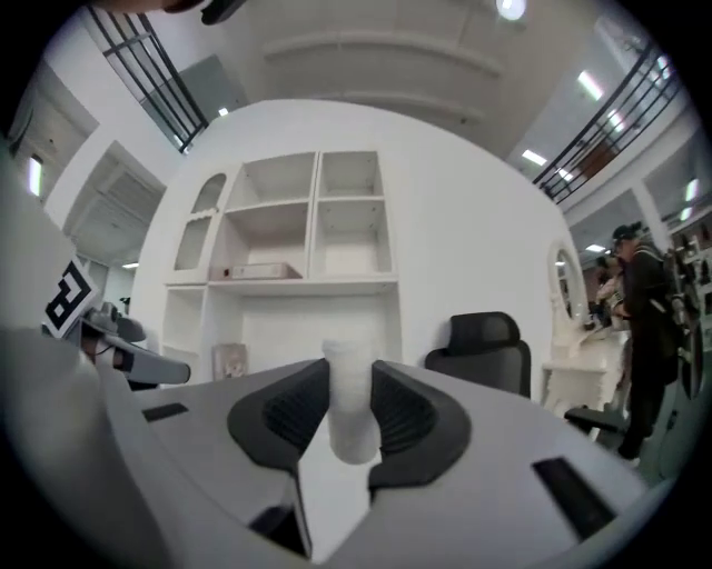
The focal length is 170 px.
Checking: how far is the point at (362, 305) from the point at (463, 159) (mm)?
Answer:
1368 mm
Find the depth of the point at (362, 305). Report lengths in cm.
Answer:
74.9 cm
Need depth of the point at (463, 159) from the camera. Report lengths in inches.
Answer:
40.1 in
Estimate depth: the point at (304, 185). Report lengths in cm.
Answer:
86.9 cm
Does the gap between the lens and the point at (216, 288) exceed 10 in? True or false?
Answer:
true
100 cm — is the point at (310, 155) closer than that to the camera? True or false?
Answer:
true
